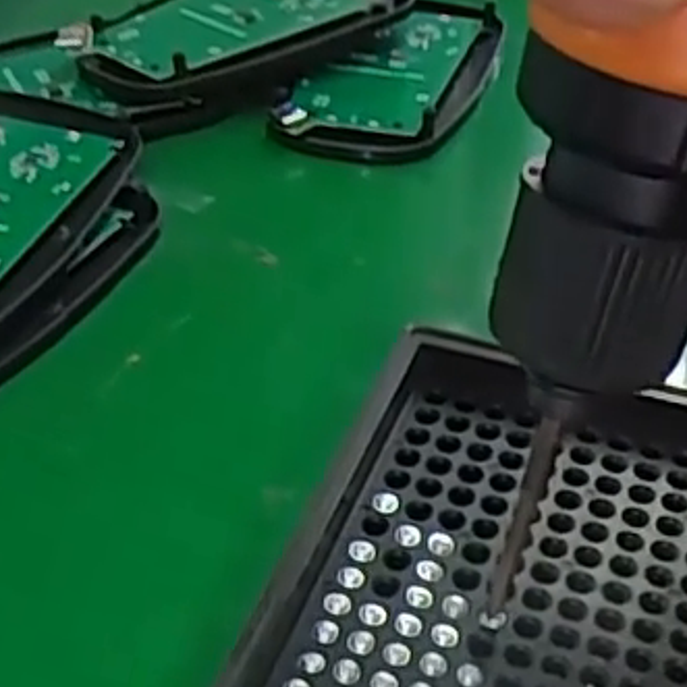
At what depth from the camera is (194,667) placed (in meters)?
0.195

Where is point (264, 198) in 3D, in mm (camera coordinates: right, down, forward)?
(-20, -37, 310)

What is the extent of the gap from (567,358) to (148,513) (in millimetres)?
105

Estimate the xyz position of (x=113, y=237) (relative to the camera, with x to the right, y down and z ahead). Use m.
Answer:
(-0.055, -0.025, 0.286)

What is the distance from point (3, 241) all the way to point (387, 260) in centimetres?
8.8

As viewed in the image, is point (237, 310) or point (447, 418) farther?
point (237, 310)

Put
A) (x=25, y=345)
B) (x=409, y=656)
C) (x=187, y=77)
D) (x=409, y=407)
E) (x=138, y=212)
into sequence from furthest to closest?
(x=187, y=77)
(x=138, y=212)
(x=25, y=345)
(x=409, y=407)
(x=409, y=656)

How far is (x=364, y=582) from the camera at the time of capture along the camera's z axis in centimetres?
19.2

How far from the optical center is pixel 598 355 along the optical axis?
0.490 feet

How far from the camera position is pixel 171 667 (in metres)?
0.196

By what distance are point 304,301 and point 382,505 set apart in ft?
0.268

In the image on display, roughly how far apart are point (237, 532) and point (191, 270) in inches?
3.25

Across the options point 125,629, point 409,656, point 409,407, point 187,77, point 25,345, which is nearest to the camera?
point 409,656

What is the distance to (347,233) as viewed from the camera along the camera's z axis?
0.967 ft

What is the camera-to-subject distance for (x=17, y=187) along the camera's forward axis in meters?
0.284

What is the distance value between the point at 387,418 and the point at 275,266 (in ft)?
0.249

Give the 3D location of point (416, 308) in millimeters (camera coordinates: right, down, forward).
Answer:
(17, -8, 274)

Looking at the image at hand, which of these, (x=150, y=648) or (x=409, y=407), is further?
(x=409, y=407)

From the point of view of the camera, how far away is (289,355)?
264 millimetres

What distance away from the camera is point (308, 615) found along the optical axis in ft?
0.610

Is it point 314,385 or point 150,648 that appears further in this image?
point 314,385

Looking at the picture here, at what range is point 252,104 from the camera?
0.332 metres
